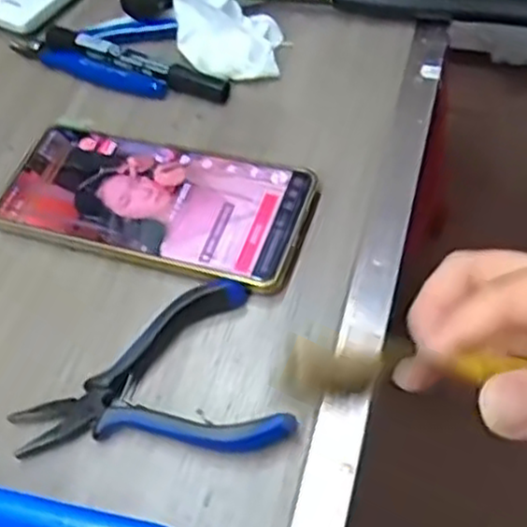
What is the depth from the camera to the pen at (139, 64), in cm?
45.5
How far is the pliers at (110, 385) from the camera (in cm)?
32.0
